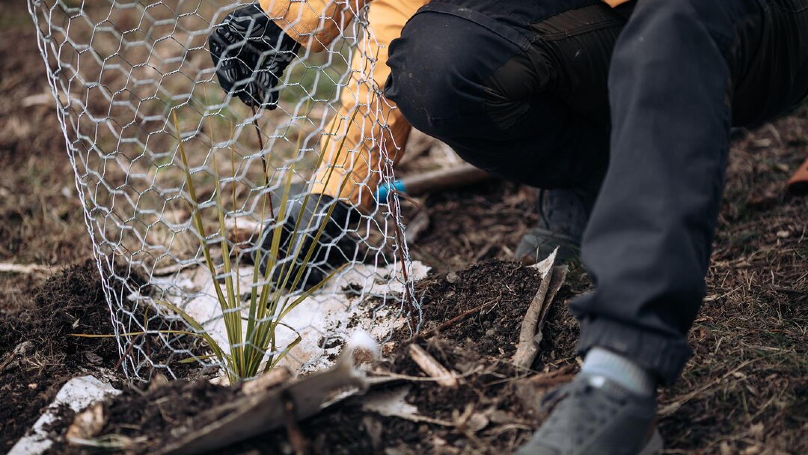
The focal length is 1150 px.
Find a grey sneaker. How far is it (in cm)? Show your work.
Location: (596, 422)
Opposite edges: (516, 452), (654, 418)
Span in pixels = √((654 - 516)² + (452 - 418)²) = 142 px
Real span ≈ 14.6 cm
Depth = focal length × real span / span in pixels = 1150 × 14.6 / 142 = 118.2 cm
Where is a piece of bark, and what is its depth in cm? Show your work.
Location: (533, 317)
Opposite edges: (520, 367), (553, 251)
Span in pixels = √((553 - 520)² + (367 - 251)²) = 121 px
Real span ≈ 15.5 cm
Depth = focal length × real span / span in pixels = 1150 × 15.5 / 121 = 147.3 cm
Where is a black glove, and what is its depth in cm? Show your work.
Location: (325, 247)
Opposite edges: (272, 282), (345, 203)
Span in pixels = √((345 - 272)² + (282 - 203)²) = 108 px
Real span ≈ 16.0 cm
Depth = focal length × real span / span in pixels = 1150 × 16.0 / 108 = 170.4 cm
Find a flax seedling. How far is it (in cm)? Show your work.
Location: (262, 292)
Opposite edges: (240, 379), (298, 144)
Span in pixels = √((298 - 240)² + (379 - 144)²) = 242 px
Real span ≈ 30.3 cm
Depth = focal length × real span / span in pixels = 1150 × 30.3 / 242 = 144.0 cm
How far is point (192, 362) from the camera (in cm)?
157.0
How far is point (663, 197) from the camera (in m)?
1.185
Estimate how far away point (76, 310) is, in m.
1.598
